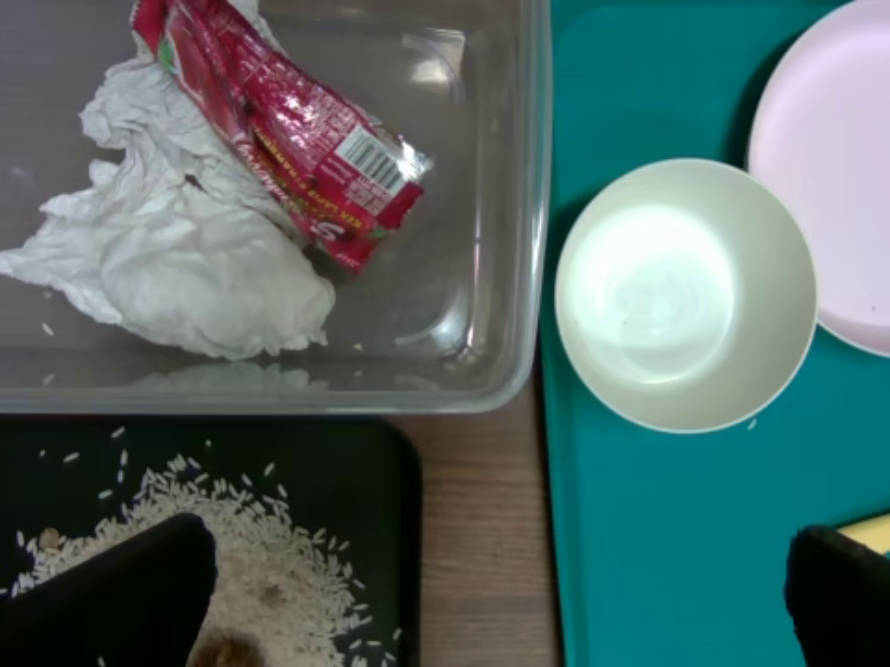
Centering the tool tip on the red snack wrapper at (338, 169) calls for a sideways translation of 7 cm left.
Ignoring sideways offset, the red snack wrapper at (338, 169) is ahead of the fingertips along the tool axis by 20 cm.
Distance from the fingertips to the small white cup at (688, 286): 24 cm.
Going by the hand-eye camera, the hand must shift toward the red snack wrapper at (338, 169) up.
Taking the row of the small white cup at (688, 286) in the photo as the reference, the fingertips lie below it.
